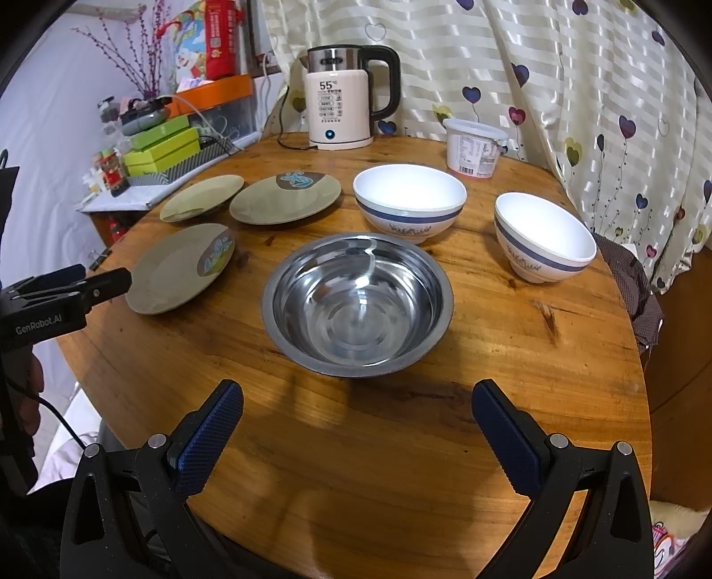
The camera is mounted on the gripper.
The surface at [378, 95] appears at a camera distance of 49.2 cm.
Looking through the camera, the surface at [434, 244] is about 27.7 cm away.
Seen from the camera, the surface at [583, 301] lies further off than the surface at [317, 436] by about 6.2 cm.
The depth of the surface at [372, 92] is 46.0 cm.
Seen from the camera, the surface at [389, 160] lies at a depth of 45.5 cm.
